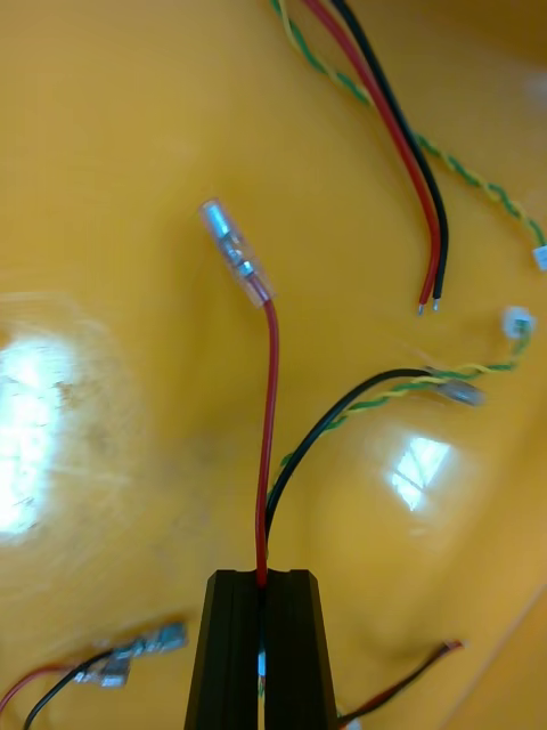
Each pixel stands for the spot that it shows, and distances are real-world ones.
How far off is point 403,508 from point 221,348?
76 millimetres

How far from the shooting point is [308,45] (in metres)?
0.087

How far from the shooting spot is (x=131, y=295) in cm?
10.2

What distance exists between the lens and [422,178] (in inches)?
3.87

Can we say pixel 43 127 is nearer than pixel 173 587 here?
Yes

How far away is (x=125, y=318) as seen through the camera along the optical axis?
10.4 centimetres

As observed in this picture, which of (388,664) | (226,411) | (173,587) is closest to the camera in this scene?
(226,411)

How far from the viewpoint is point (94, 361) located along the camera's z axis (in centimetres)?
10.7

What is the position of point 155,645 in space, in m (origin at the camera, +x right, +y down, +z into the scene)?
(-0.034, 0.087, 0.138)

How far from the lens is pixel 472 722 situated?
0.569 feet

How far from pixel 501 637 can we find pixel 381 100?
18.3 centimetres

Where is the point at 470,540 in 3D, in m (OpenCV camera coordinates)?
(0.067, 0.057, 0.144)

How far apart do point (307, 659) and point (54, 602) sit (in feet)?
0.296

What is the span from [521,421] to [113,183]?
12.4 cm

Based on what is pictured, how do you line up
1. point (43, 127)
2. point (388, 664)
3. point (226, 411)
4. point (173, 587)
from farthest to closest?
point (388, 664)
point (173, 587)
point (226, 411)
point (43, 127)

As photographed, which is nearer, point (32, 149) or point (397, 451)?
point (32, 149)

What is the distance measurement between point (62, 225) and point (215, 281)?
1.36 inches

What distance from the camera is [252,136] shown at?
3.65 inches

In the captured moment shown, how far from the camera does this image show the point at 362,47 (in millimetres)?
86

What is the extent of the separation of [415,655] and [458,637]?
17 mm

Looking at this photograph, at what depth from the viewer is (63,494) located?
0.120 metres

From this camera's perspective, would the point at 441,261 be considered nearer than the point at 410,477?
Yes

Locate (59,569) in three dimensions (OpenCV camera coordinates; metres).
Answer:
(-0.059, 0.060, 0.130)
